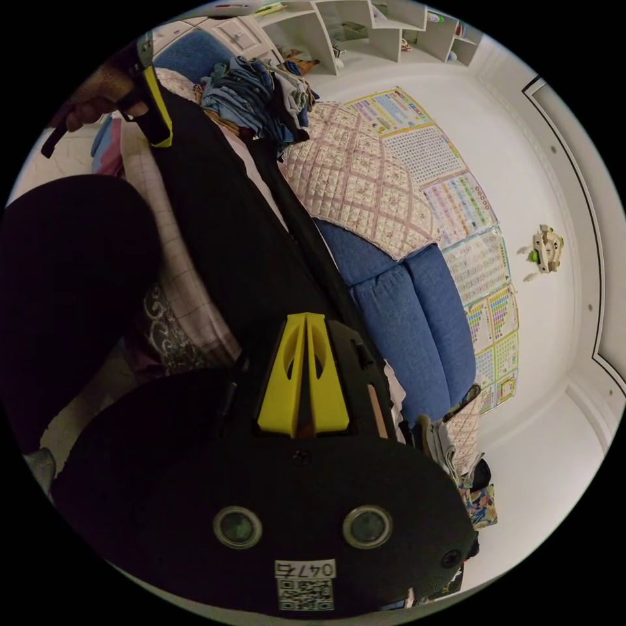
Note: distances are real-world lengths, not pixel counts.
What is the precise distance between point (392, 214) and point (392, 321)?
697 millimetres

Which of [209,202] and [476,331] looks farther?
[476,331]

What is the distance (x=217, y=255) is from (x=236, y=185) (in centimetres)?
26.8

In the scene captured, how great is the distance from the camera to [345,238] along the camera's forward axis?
1.066 m

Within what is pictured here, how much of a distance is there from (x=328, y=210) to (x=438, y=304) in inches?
39.64

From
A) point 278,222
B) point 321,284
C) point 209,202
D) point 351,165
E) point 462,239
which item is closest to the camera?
point 209,202

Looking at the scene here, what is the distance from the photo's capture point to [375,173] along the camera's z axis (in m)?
0.955

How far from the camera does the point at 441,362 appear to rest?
1.245 meters

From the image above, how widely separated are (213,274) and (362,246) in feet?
3.321

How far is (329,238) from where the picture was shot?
1085mm

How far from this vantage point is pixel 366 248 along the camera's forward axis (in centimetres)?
107.8

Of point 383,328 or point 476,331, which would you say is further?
point 476,331

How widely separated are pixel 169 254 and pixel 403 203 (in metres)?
1.320

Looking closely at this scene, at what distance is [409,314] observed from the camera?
3.740 feet

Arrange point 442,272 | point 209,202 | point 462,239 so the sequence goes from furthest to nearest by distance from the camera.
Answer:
point 462,239 → point 442,272 → point 209,202

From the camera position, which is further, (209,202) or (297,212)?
(297,212)

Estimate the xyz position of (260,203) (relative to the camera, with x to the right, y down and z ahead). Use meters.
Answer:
(-0.167, -0.358, 0.476)

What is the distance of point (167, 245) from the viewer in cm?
21.4

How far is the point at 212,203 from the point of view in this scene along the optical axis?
0.290 metres

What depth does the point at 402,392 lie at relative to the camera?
1.164 m

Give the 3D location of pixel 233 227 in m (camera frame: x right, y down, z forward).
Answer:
(-0.169, -0.193, 0.328)

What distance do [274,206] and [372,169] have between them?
850mm

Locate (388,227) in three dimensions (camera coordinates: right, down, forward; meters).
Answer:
(0.469, -0.599, 1.031)
